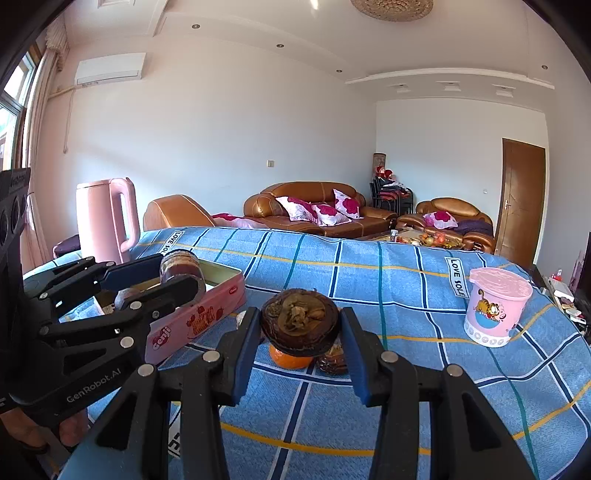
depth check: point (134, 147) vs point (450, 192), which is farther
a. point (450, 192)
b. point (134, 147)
a. point (450, 192)
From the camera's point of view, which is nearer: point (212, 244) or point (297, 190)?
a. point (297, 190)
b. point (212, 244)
b. point (212, 244)
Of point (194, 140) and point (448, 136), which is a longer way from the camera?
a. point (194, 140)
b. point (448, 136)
b. point (448, 136)
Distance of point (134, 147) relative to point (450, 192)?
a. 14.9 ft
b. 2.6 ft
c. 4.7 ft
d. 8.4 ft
a. 14.9 ft
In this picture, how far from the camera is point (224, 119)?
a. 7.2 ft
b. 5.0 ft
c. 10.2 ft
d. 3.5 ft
a. 7.2 ft
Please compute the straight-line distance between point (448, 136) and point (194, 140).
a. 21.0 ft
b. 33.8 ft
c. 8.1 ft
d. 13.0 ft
d. 13.0 ft
